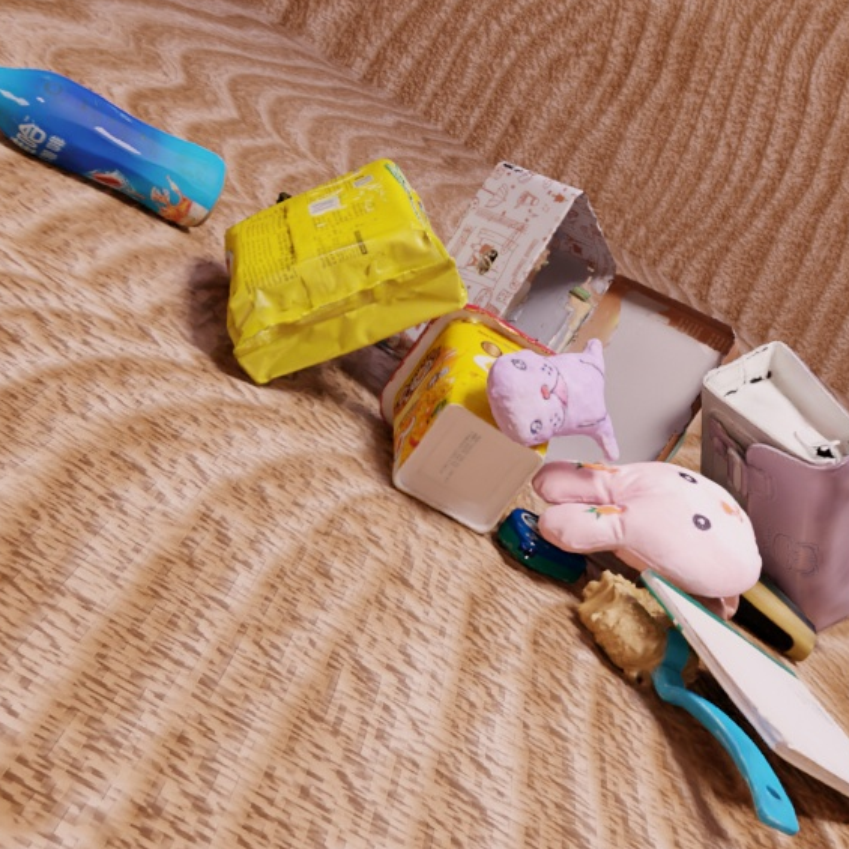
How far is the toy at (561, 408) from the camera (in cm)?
87.9
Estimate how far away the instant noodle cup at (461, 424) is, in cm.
93.1
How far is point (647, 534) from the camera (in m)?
0.896
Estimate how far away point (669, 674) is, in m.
0.774
